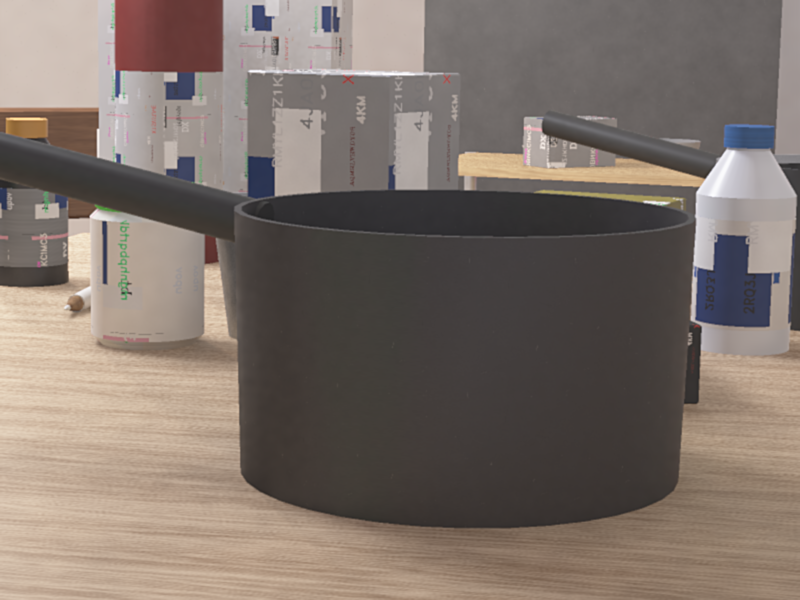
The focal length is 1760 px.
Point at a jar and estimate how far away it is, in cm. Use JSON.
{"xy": [145, 282], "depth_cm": 104.3}
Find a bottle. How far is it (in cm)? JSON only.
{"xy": [32, 225], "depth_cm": 129.0}
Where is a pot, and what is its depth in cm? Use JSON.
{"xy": [437, 342], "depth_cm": 67.8}
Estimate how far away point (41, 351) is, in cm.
104.6
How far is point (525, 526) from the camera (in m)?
0.693
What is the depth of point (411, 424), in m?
0.686
